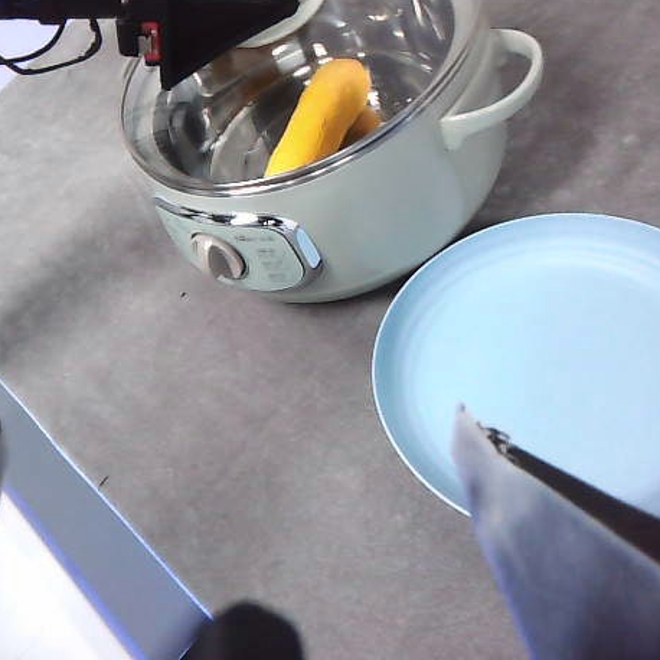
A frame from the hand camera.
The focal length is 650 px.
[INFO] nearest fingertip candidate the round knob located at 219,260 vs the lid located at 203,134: the round knob
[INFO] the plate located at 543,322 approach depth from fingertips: 24 centimetres
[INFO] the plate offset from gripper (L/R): right by 18 centimetres
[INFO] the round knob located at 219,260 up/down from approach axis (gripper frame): down by 5 centimetres
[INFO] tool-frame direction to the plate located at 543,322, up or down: down
